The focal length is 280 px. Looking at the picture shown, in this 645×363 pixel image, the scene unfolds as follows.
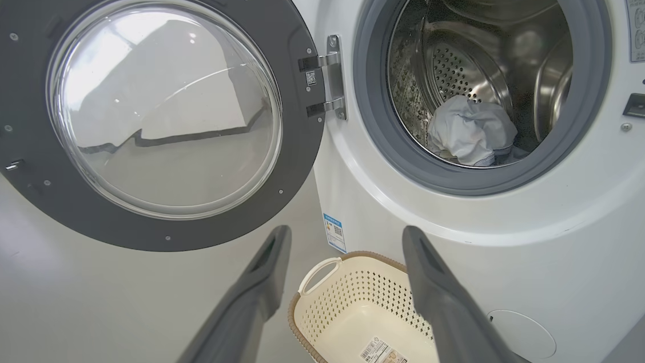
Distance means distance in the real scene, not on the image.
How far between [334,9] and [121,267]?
2.869 feet

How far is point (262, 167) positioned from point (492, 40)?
522 mm

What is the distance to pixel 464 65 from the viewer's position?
59.1cm

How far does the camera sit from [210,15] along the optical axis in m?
0.34

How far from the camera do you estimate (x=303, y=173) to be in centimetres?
51.3

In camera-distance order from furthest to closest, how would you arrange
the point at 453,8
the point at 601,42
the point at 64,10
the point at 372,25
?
the point at 453,8 > the point at 372,25 > the point at 64,10 > the point at 601,42

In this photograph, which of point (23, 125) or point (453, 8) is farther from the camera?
point (453, 8)

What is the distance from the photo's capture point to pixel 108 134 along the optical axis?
356 mm

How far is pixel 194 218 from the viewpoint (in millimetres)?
458

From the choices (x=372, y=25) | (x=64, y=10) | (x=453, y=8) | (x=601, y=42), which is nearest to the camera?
(x=601, y=42)

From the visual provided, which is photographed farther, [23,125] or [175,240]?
[175,240]

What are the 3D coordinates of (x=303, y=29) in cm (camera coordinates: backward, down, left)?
(-41.4, -22.3, 2.8)

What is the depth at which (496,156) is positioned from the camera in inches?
18.80

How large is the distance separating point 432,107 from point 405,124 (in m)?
0.16

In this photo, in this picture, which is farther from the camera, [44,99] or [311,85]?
[311,85]

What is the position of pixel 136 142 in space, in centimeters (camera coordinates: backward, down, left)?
(-37.1, -5.1, 24.1)

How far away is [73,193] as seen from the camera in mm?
363

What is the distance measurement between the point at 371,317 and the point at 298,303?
182 mm

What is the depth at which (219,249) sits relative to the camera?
2.664 ft

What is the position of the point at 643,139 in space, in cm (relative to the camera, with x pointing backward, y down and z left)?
(-23.1, -3.9, -29.4)

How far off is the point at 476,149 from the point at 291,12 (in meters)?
0.36

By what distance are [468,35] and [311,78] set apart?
1.208 feet

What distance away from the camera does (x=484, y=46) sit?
563 mm
